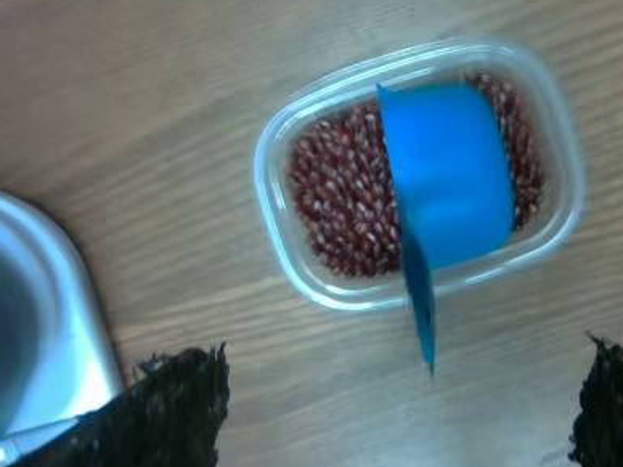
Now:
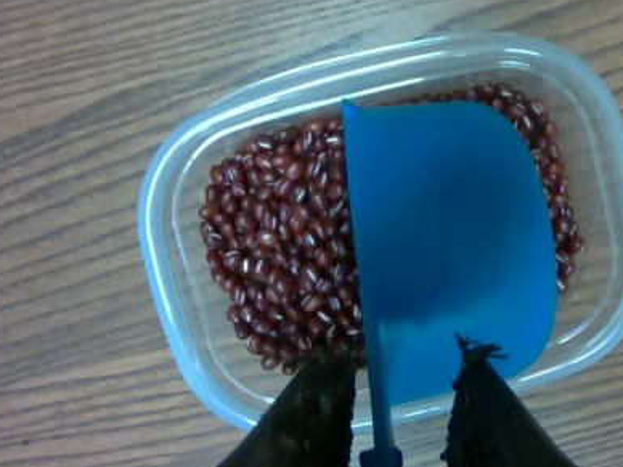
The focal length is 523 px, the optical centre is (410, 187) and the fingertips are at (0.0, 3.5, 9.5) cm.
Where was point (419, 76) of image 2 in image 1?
[427, 69]
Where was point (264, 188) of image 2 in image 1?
[326, 152]
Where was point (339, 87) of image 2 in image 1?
[371, 81]
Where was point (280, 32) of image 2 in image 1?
[326, 47]
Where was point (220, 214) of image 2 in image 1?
[298, 171]
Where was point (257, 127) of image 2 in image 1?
[319, 112]
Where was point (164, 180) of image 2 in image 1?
[264, 147]
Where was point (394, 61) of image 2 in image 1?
[407, 61]
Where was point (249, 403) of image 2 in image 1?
[327, 295]
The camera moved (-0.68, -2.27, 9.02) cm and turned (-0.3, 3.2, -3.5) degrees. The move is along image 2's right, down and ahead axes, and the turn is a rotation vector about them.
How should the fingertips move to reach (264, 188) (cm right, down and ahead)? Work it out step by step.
In image 1: (326, 152)
Lens distortion: small
Without the rotation = (326, 152) rotated by (0.3, -3.2, 3.5) degrees = (298, 143)
Disparity in y = 143 - 188 = -45 px
Pixels from centre = 143 - 187 = -44 px
Depth = (focal length * move down - pixels from centre * move ahead) / disparity = (523 * (-2.27) - (-44) * 9.02) / (-45) = (-1187.21 - (-396.88)) / (-45) = -790.33 / (-45) = 17.6 cm
Right of the camera = (x - centre x) * depth / focal length = (264 - 410) * 17.6 / 523 = -4.9 cm
Down from the camera = (y - centre y) * depth / focal length = (188 - 187) * 17.6 / 523 = 0.0 cm
From the fingertips = (right, down, depth) - fingertips = (-4.9, 0.0, 17.6) - (0.0, 3.5, 9.5) = (-4.9, -3.5, 8.1) cm
Would the fingertips close on that exact spot? no
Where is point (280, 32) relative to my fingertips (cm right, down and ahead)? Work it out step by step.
In image 1: (326, 47)
Lens distortion: small, but there's too little parallax to triangulate reliably
Estimated depth ~ 23.0 cm
Right of the camera = (x - centre x) * depth / focal length = (280 - 410) * 23.0 / 523 = -5.7 cm
Down from the camera = (y - centre y) * depth / focal length = (32 - 187) * 23.0 / 523 = -6.8 cm
From the fingertips = (right, down, depth) - fingertips = (-5.7, -6.8, 23.0) - (0.0, 3.5, 9.5) = (-5.7, -10.3, 13.5) cm
Would the fingertips close on that exact spot? no
